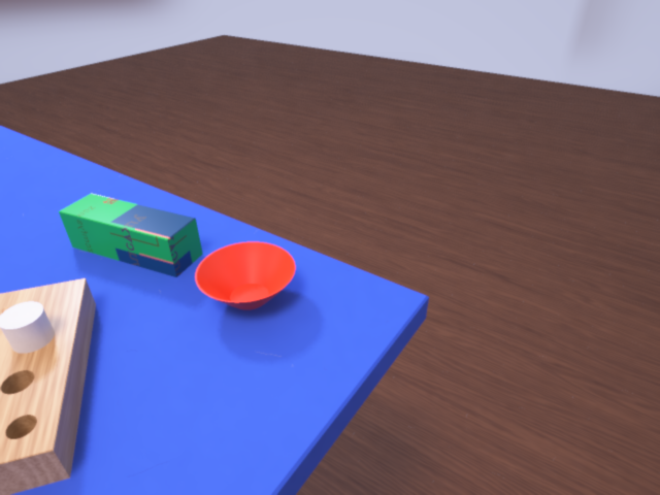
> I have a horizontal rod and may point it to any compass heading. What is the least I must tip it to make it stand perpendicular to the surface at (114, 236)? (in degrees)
0 degrees
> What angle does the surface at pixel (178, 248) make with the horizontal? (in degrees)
90 degrees
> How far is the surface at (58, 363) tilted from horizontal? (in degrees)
0 degrees
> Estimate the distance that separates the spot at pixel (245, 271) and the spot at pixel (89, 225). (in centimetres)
16.1 centimetres
